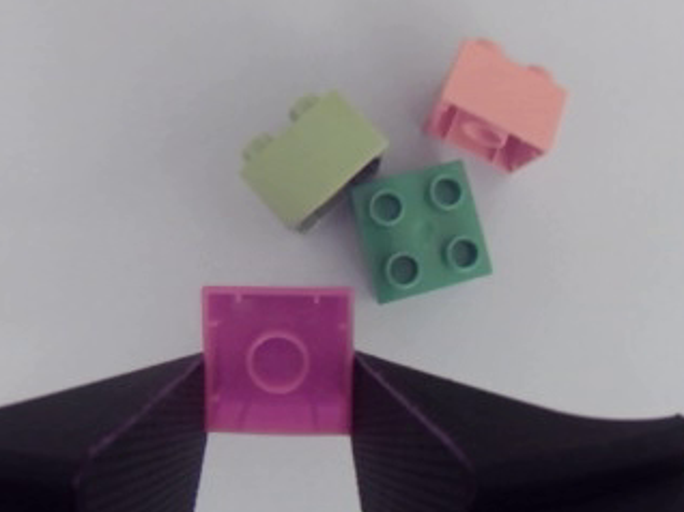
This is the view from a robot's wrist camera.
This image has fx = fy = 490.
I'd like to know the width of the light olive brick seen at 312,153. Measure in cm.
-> 2.1 centimetres
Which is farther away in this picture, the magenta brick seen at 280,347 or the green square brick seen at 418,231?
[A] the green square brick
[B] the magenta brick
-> [A]
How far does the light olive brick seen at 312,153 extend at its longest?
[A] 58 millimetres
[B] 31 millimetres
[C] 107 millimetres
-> [B]
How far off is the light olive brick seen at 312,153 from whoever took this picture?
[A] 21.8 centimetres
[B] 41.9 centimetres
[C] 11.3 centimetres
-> [C]
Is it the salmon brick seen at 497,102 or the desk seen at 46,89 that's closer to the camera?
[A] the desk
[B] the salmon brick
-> [B]
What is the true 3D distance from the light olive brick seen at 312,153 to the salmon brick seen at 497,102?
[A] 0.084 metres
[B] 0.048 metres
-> [B]
